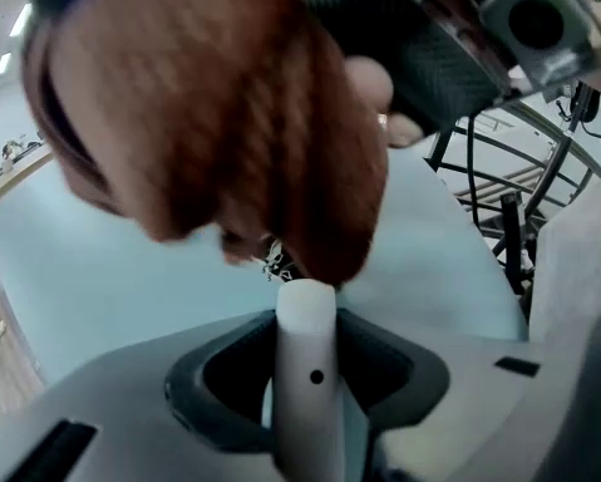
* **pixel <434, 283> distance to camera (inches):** 5.3
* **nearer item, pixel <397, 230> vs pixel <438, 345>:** pixel <438, 345>
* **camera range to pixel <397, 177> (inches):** 10.1
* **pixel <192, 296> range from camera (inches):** 4.8
